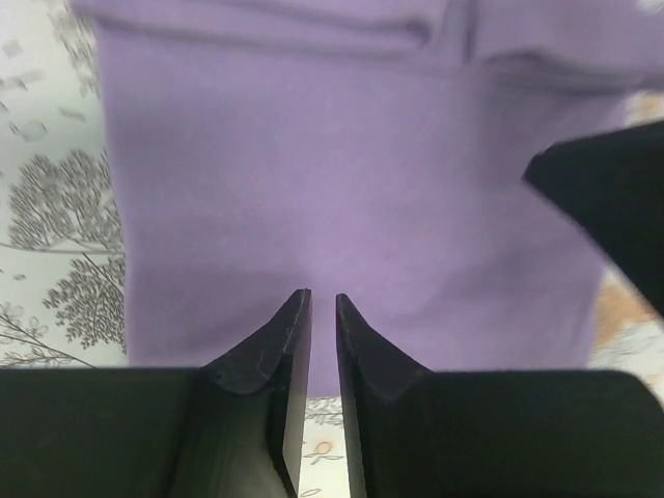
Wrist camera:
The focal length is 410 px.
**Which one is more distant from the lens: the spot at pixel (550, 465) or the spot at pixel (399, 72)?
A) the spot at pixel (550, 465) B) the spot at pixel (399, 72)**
B

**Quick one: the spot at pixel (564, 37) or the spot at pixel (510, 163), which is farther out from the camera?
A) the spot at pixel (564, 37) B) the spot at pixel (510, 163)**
B

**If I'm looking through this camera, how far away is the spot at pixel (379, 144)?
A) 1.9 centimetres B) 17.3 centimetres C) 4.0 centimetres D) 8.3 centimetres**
B

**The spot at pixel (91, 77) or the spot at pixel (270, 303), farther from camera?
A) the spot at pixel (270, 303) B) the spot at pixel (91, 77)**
A

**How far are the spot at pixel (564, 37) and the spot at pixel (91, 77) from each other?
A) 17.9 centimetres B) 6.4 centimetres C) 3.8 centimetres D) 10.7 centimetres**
A

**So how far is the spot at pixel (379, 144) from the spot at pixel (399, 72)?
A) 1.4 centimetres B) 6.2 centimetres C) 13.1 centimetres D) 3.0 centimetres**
D

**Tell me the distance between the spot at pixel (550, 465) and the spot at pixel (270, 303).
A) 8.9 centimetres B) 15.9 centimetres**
B

